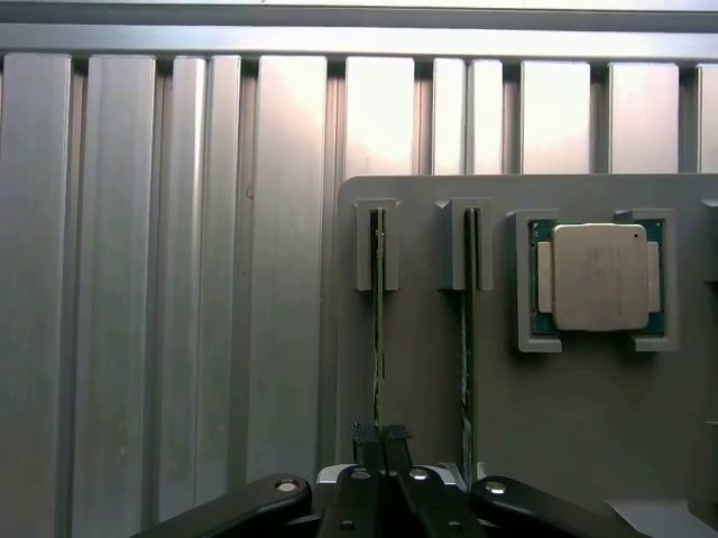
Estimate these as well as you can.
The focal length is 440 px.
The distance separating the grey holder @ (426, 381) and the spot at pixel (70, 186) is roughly seven inches.
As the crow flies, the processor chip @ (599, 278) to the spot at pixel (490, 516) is five inches.
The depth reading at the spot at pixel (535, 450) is seven inches.
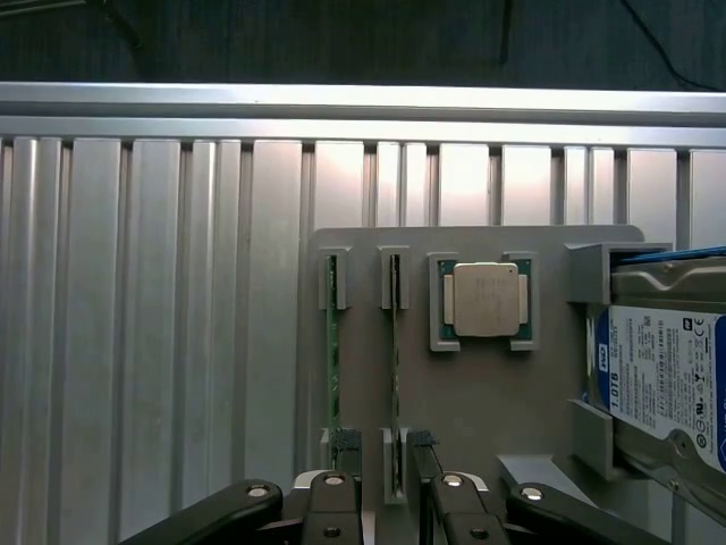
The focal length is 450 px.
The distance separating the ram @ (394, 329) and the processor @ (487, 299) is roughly two inches.
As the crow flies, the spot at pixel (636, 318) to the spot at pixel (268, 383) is eight inches.
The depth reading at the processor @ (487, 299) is ten inches.
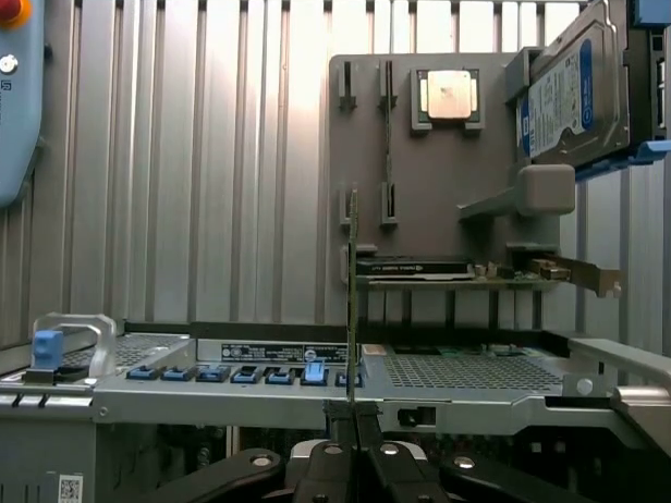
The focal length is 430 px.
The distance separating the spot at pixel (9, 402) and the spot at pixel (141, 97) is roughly eleven inches.
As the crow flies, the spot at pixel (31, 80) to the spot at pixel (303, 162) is ten inches.
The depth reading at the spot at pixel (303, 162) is sixteen inches.
